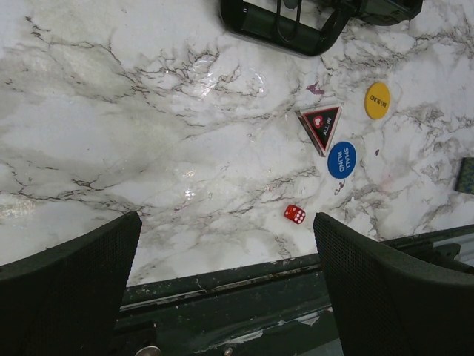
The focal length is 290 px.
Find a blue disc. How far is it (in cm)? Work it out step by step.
Position in the image: (343, 156)
Edges: (335, 177), (349, 142)
Apparent size = sqrt((349 - 335)^2 + (177 - 142)^2) = 38 px
Actual size: about 4.9 cm
Depth = focal length * actual size / apparent size = 290 * 4.9 / 38 = 37.4 cm
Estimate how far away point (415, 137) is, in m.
0.45
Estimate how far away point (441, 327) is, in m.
0.06
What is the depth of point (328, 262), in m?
0.13
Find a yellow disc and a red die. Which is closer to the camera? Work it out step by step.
Yellow disc: pixel (378, 96), depth: about 38.6 cm
Red die: pixel (293, 213), depth: about 34.1 cm
Comparison: 34.1 < 38.6
Answer: red die
